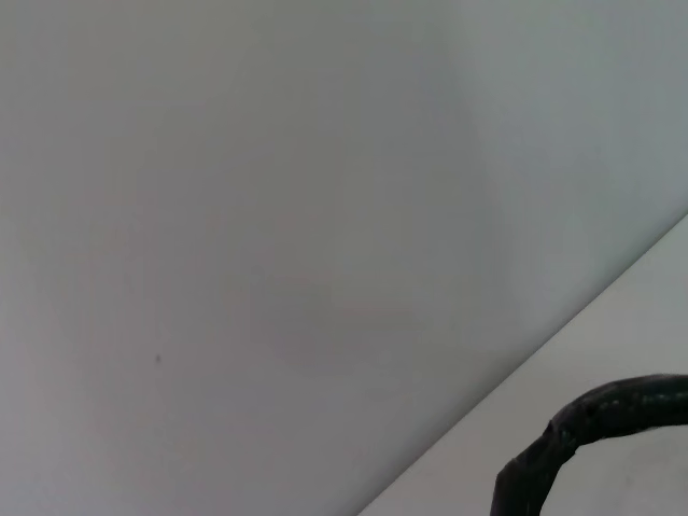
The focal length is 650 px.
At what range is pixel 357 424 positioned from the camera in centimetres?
40.4

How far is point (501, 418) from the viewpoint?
44.5 centimetres

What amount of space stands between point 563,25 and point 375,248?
195 millimetres

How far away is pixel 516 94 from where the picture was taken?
416mm

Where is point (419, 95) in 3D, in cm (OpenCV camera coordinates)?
(4.2, -9.1, 36.8)

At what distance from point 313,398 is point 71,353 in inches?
5.58

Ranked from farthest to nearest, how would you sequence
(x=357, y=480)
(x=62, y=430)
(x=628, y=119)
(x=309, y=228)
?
(x=628, y=119) → (x=357, y=480) → (x=309, y=228) → (x=62, y=430)

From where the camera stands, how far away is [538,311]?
0.50m

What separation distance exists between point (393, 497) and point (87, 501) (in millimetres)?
192

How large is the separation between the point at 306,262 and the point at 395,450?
15.9cm

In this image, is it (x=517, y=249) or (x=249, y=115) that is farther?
(x=517, y=249)

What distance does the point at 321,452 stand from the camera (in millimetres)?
390

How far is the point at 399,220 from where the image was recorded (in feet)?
1.26

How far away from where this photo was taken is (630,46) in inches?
18.79

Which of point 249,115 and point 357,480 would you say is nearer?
point 249,115

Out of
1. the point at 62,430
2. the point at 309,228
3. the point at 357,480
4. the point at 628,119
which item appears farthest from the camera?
the point at 628,119

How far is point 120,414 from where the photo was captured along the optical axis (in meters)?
0.30

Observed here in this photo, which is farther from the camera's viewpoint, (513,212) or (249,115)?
(513,212)

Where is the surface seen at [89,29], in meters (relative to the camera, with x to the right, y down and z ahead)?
(-0.099, -0.089, 0.256)

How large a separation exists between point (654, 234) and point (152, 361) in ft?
1.49

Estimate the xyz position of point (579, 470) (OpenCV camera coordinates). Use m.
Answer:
(0.140, 0.126, 0.394)

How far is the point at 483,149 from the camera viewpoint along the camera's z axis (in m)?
0.41

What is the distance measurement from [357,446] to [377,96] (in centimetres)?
21.2
